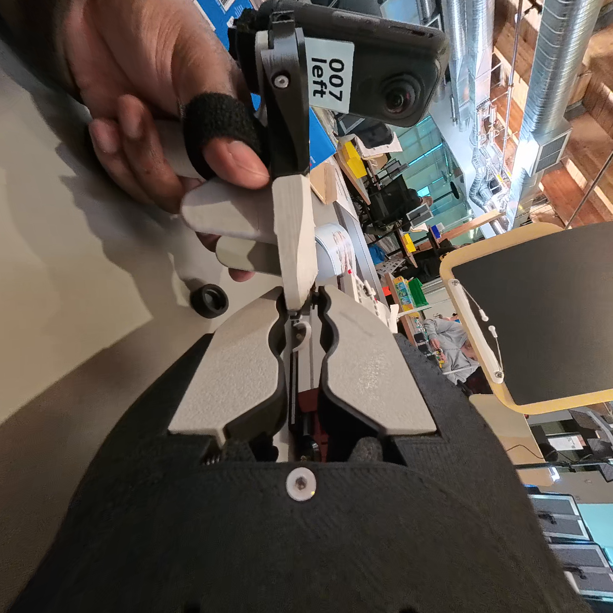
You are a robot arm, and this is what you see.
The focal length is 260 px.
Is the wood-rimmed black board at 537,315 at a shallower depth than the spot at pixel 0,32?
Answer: nope
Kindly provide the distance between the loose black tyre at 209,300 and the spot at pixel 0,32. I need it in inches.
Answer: 7.0in
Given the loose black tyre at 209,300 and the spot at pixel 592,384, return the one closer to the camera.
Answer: Pretty sure it's the loose black tyre at 209,300.
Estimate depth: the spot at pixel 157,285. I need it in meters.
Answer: The spot at pixel 157,285 sits about 0.161m away.
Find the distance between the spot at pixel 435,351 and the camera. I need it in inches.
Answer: About 82.6in from the camera.
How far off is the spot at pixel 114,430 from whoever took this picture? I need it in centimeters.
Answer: Approximately 6.3cm.
